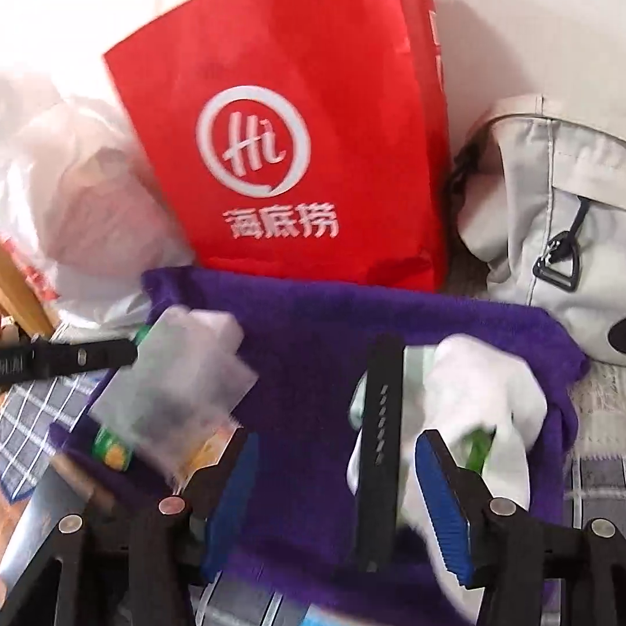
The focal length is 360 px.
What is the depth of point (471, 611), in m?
0.112
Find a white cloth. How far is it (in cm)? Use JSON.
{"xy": [487, 390], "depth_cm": 15.3}
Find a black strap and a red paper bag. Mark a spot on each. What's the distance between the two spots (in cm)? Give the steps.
Black strap: pixel (380, 449), depth ≈ 17.2 cm
Red paper bag: pixel (307, 141), depth ≈ 19.5 cm
Difference across the image ≈ 18.2 cm
Depth difference = 19.5 - 17.2 = 2.3 cm
Straight-line distance = √(difference across the image² + depth difference²) = √(18.2² + 2.3²) = 18.3 cm
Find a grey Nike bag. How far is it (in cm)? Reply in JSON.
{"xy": [620, 240], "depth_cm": 16.2}
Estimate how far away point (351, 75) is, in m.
0.155
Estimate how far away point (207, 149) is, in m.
0.217
